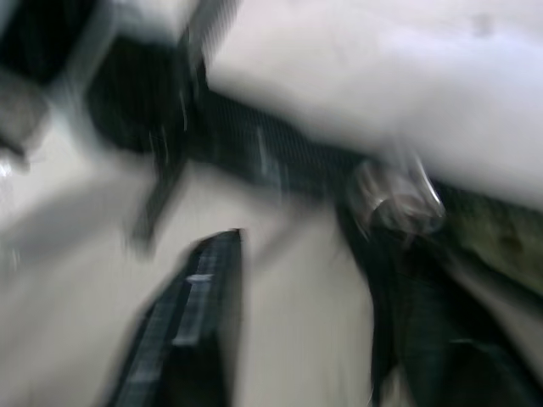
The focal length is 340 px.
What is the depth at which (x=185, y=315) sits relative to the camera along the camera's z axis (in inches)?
2.43

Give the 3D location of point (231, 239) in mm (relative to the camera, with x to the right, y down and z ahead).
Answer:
(-9, 9, 85)

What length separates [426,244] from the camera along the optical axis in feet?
0.277

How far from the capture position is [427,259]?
79mm

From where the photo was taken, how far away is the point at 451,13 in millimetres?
231

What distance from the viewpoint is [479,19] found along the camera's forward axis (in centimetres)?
21.9

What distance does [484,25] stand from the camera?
0.214 meters

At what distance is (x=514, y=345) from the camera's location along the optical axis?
6.4 centimetres

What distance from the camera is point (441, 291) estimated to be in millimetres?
72

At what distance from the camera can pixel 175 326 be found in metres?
0.060

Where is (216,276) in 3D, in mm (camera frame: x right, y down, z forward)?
(-11, 15, 70)
